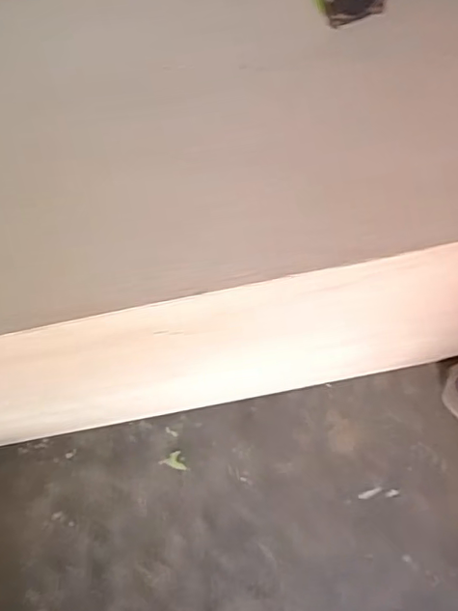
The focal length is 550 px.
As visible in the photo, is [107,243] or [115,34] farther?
[115,34]

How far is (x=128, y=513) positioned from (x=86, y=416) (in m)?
0.166

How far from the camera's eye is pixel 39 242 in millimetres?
406

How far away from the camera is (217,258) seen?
15.15 inches

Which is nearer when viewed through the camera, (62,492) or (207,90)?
(207,90)

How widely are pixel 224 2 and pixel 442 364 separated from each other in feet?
2.206

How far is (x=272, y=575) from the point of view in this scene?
2.835 ft

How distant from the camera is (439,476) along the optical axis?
86.4 centimetres

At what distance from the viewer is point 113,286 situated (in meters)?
0.389

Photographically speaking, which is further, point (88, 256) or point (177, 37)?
point (177, 37)

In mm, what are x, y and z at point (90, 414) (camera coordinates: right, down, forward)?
(-220, 170, 915)

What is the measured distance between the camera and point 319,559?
85.9 cm

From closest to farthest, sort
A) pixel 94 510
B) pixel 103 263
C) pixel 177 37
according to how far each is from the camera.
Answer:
1. pixel 103 263
2. pixel 177 37
3. pixel 94 510

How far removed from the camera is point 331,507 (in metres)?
0.876

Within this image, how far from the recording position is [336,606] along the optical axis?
84.4 cm

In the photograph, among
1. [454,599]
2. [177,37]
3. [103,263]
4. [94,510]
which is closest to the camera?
[103,263]

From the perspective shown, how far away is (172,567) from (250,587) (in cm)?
12.2

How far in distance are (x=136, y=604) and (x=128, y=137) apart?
72.6 centimetres

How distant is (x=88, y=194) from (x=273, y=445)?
613mm

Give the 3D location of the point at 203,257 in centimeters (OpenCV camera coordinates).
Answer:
(-1.7, -3.4, 38.7)

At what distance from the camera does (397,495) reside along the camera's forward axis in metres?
0.866

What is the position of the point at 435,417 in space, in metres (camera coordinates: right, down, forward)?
(0.330, 0.176, 0.887)

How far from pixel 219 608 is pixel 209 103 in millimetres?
743
